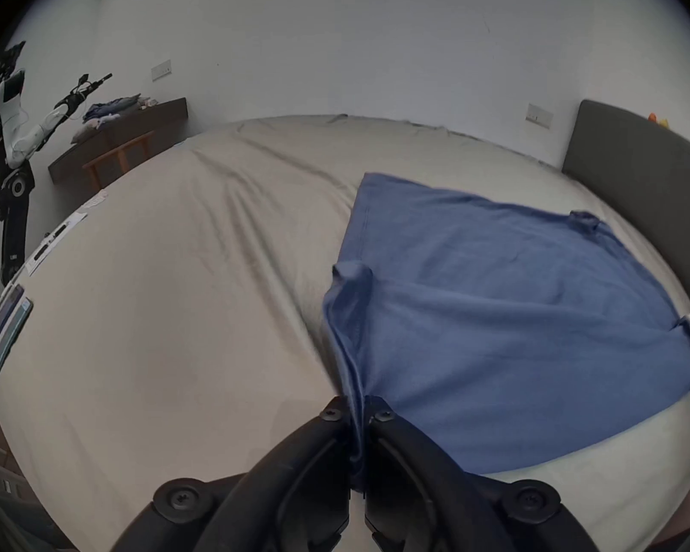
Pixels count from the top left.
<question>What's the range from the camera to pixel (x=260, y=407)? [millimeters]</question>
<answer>Roughly 133 mm.</answer>
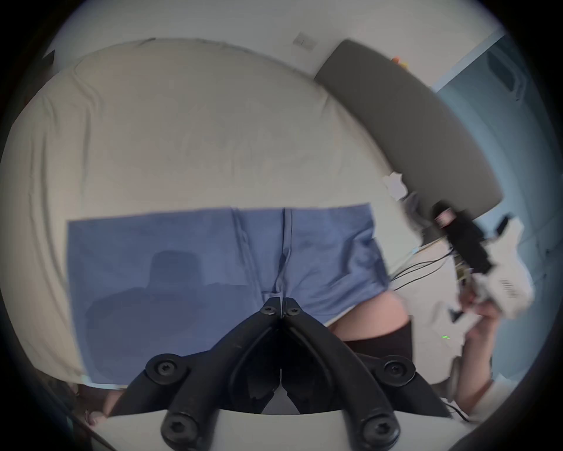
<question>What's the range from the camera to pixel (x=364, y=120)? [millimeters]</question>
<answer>Roughly 794 mm.</answer>
